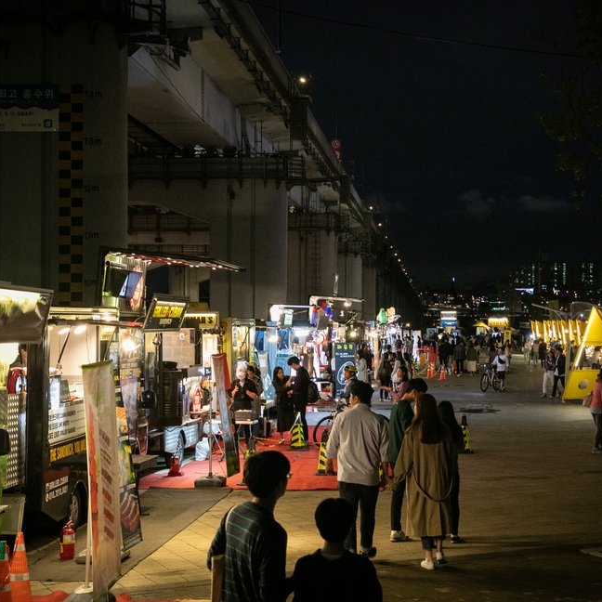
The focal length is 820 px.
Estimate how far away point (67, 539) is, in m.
7.93
